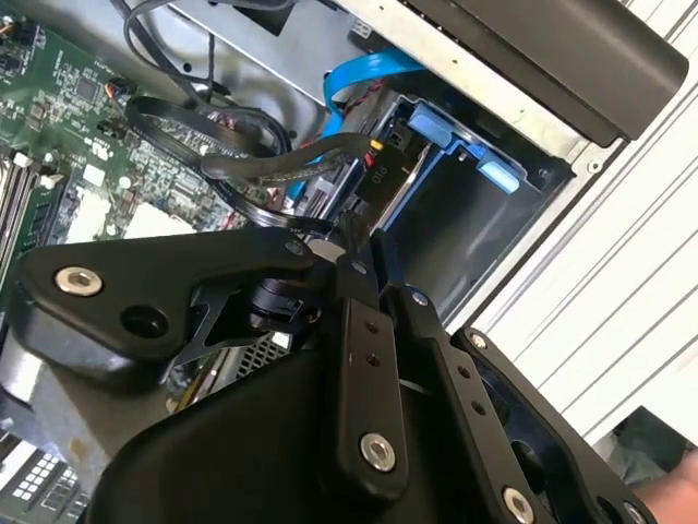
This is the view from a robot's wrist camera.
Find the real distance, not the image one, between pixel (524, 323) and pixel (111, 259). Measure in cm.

35 cm

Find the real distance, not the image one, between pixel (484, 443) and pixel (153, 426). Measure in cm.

5 cm

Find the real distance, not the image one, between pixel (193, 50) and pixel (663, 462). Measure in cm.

88 cm

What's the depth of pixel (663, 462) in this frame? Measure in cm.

70 cm

